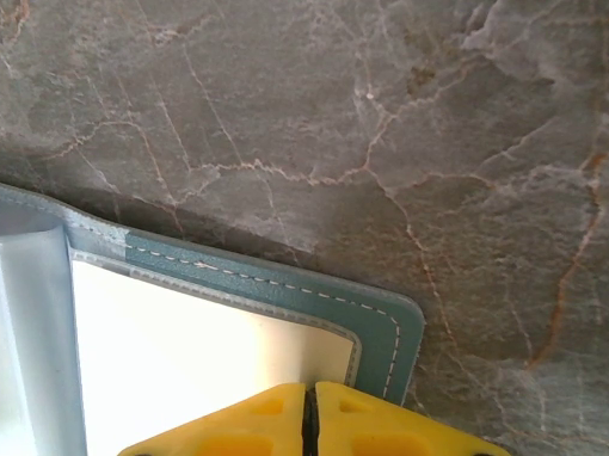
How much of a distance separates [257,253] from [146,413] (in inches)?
1.99

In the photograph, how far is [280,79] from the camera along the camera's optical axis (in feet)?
0.245

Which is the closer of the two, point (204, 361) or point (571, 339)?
point (571, 339)

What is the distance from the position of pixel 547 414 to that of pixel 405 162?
5.0cm

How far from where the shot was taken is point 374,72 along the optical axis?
6.9 centimetres

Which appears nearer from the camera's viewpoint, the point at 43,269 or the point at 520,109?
the point at 520,109

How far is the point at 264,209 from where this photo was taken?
8.5cm

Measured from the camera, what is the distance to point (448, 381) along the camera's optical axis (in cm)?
8.4

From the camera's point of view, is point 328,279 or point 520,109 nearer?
point 520,109

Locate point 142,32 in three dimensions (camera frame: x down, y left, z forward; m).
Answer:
(-0.034, 0.028, 0.080)

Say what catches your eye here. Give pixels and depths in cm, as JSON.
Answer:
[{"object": "card holder", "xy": [284, 291], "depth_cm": 8.6}]

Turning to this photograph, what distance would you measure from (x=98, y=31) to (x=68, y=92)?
0.015m

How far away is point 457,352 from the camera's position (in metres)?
0.081

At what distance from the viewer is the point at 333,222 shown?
8.1 cm

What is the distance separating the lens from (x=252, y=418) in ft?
0.244

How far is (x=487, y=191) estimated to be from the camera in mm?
69

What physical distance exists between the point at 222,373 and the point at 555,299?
0.064 metres

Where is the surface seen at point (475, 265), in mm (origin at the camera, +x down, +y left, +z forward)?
(6, -27, 74)
